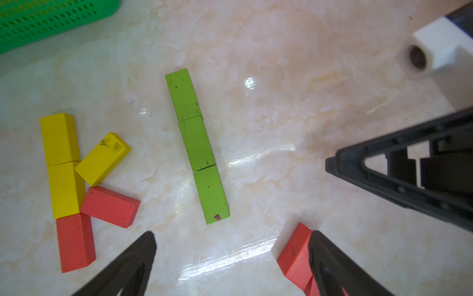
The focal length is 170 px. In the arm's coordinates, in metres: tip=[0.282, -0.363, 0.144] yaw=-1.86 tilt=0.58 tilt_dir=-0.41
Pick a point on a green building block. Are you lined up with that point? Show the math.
Green building block: pixel (193, 132)
Going straight down, the gripper lands at: (227, 199)
Offset right in the image ~ -0.042 m
Offset up in the image ~ 0.077 m
Image right, in the arm's axes = (cos(yaw), sin(yaw)) = (cos(-1.86), sin(-1.86)) = (-0.285, -0.958)
Image up, in the arm's axes = (-sin(yaw), cos(yaw)) = (0.958, -0.285)
Move = offset right * image right + offset up * image up = -0.042 * (-0.285, -0.958) + 0.077 * (0.958, -0.285) = (0.086, 0.018) m
Target = tip + move = (0.282, -0.363) + (0.086, 0.018) = (0.368, -0.345) m
Distance to move = sqrt(0.086**2 + 0.018**2) = 0.088 m
Lined up (within 0.02 m)? 0.088 >= 0.02, so no
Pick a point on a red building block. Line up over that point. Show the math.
Red building block: pixel (109, 206)
Going straight down, the gripper lands at: (227, 199)
Offset right in the image ~ -0.145 m
Offset up in the image ~ -0.007 m
Image right, in the arm's axes = (cos(yaw), sin(yaw)) = (cos(-1.86), sin(-1.86)) = (-0.285, -0.958)
Image up, in the arm's axes = (-sin(yaw), cos(yaw)) = (0.958, -0.285)
Move = offset right * image right + offset up * image up = -0.145 * (-0.285, -0.958) + (-0.007) * (0.958, -0.285) = (0.035, 0.141) m
Target = tip + move = (0.282, -0.363) + (0.035, 0.141) = (0.317, -0.222) m
Distance to move = sqrt(0.035**2 + 0.141**2) = 0.145 m
Already lined up (within 0.02 m)? 0.145 >= 0.02, so no
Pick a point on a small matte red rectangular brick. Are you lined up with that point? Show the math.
Small matte red rectangular brick: pixel (293, 260)
Going straight down, the gripper lands at: (227, 199)
Offset right in the image ~ 0.080 m
Offset up in the image ~ -0.069 m
Image right, in the arm's axes = (cos(yaw), sin(yaw)) = (cos(-1.86), sin(-1.86)) = (-0.285, -0.958)
Image up, in the arm's axes = (-sin(yaw), cos(yaw)) = (0.958, -0.285)
Move = offset right * image right + offset up * image up = 0.080 * (-0.285, -0.958) + (-0.069) * (0.958, -0.285) = (-0.089, -0.057) m
Target = tip + move = (0.282, -0.363) + (-0.089, -0.057) = (0.193, -0.420) m
Distance to move = sqrt((-0.089)**2 + (-0.057)**2) = 0.106 m
Lined up (within 0.02 m)? 0.106 >= 0.02, so no
